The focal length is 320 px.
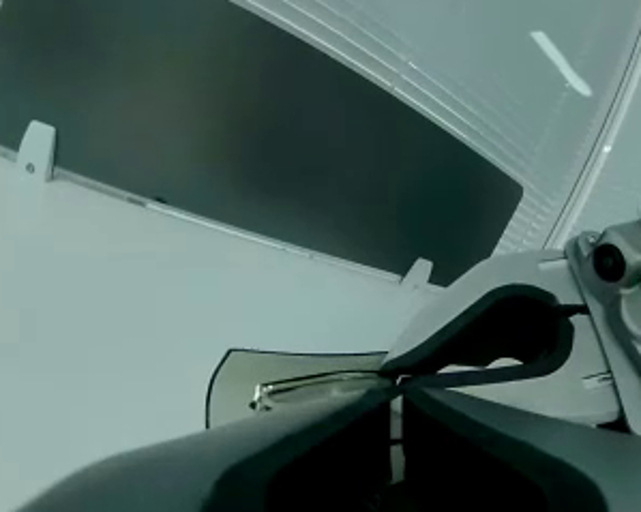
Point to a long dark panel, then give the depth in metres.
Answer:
(247, 142), 0.393 metres

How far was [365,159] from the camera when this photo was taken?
1.444 ft

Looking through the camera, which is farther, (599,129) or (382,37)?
(599,129)

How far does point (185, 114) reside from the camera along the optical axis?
0.36 metres

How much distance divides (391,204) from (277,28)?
290 millimetres

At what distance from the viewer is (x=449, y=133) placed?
1.500ft

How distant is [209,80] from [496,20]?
449mm

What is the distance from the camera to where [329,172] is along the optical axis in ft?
1.43

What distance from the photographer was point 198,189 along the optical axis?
0.40 metres

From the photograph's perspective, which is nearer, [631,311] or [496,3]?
[631,311]

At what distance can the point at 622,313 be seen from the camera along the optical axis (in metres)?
0.10

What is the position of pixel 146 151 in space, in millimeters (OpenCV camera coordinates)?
(-210, -120, 367)

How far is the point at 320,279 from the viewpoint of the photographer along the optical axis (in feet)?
1.57

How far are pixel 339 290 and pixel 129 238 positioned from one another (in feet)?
0.92

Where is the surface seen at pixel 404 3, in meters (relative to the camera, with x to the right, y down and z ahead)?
(0.100, -0.351, 0.363)

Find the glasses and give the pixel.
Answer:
(320, 384)

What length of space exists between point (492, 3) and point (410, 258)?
1.494ft

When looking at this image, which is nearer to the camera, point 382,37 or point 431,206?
point 382,37

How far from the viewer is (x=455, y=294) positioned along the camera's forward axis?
6.31 inches
